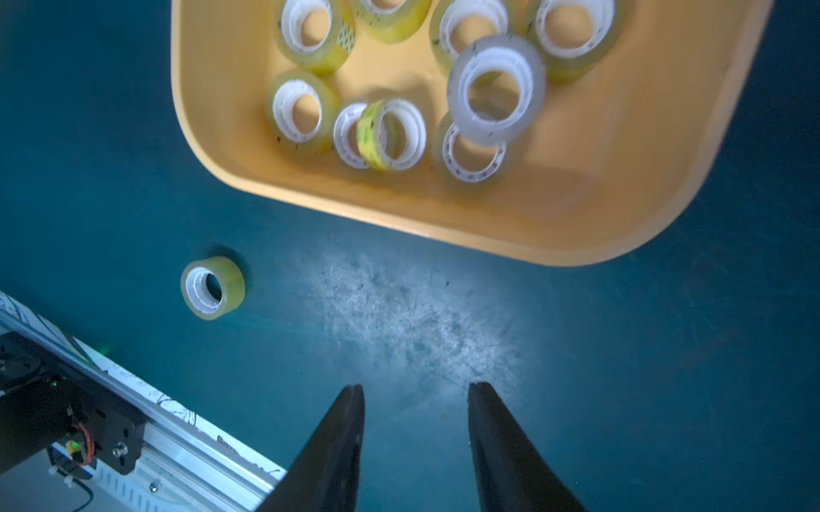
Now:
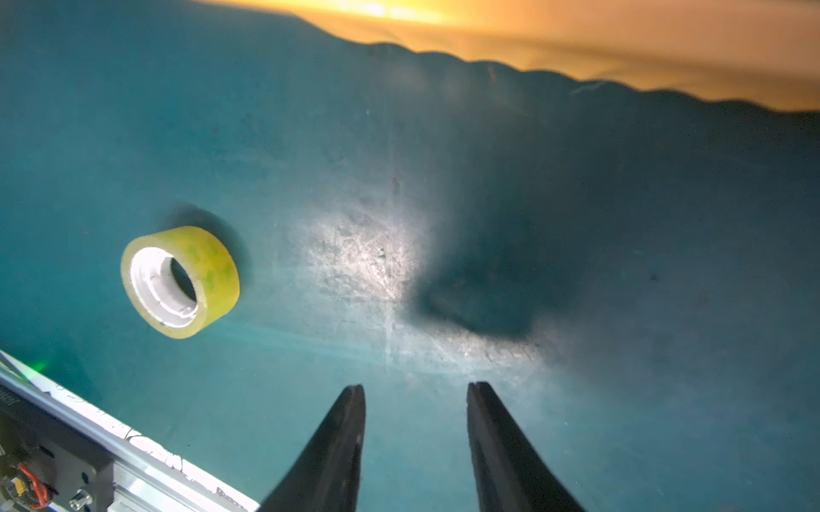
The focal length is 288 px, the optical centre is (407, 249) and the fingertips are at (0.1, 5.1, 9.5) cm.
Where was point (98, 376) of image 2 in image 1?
[147, 354]
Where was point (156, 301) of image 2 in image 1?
[197, 298]
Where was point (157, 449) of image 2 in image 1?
[179, 408]
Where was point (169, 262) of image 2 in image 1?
[206, 276]
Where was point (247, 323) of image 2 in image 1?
[248, 313]
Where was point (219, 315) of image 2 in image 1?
[232, 307]
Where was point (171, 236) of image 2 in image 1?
[211, 261]
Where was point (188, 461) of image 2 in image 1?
[200, 415]
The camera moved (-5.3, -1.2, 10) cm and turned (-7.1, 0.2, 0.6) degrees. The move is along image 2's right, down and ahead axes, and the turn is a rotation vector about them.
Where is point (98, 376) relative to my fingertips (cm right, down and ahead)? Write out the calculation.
Same point in image 1: (147, 354)
Lens distortion: small
Corrected for the turn = (147, 354) rotated by (7.1, -0.2, -0.6) degrees = (156, 318)
Shift in x = 156 - 98 = 58 px
Pixels from centre = 156 - 407 = -251 px
Depth = (focal length * move right - pixels from centre * move ahead) / shift = (288 * (-5.3) - (-251) * 10) / 58 = (-1526.4 - (-2510)) / 58 = 983.6 / 58 = 17.0 cm
Right of the camera: about -18.4 cm
Down from the camera: about 7.0 cm
Offset = (right, down, depth) - fingertips = (-18.4, 7.0, 17.0) - (0.1, 5.1, 9.5) = (-18.5, 1.9, 7.5) cm
Between the fingers? no
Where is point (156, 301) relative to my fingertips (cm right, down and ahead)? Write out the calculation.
Same point in image 1: (197, 298)
Lens distortion: small
Corrected for the turn = (197, 298) rotated by (7.1, -0.2, -0.6) degrees = (199, 264)
Shift in x = 199 - 156 = 43 px
Pixels from centre = 199 - 407 = -208 px
Depth = (focal length * move right - pixels from centre * move ahead) / shift = (288 * (-5.3) - (-208) * 10) / 43 = (-1526.4 - (-2080)) / 43 = 553.6 / 43 = 12.9 cm
Right of the camera = (x - centre x) * depth / focal length = (156 - 407) * 12.9 / 288 = -11.2 cm
Down from the camera = (y - centre y) * depth / focal length = (301 - 249) * 12.9 / 288 = 2.3 cm
Offset = (right, down, depth) - fingertips = (-11.2, 2.3, 12.9) - (0.1, 5.1, 9.5) = (-11.3, -2.8, 3.4) cm
Between the fingers? no
